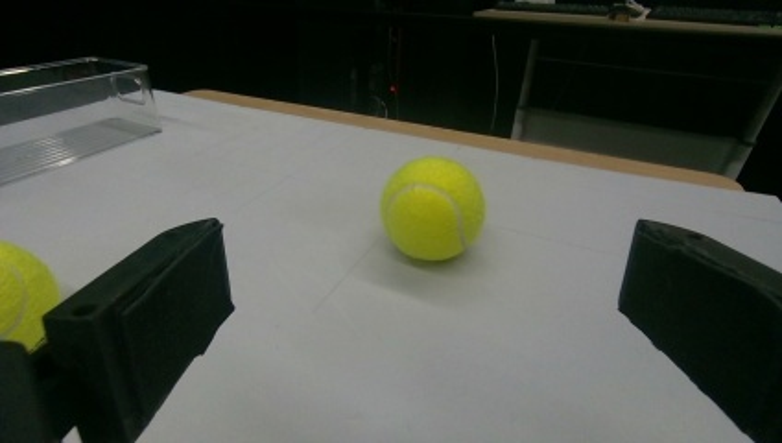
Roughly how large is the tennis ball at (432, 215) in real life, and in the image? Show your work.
Real span ≈ 6.2 cm
Opposite edges: (432, 157), (432, 259)
Span in pixels = 259 - 157 = 102 px
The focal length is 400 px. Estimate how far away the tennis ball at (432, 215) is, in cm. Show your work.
Depth = focal length × real span / span in pixels = 400 × 6.2 / 102 = 24.3 cm
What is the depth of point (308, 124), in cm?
49.0
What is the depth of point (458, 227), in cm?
23.6
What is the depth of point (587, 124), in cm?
146.9
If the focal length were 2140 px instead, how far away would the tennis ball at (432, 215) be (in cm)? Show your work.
Depth = focal length × real span / span in pixels = 2140 × 6.2 / 102 = 130.1 cm
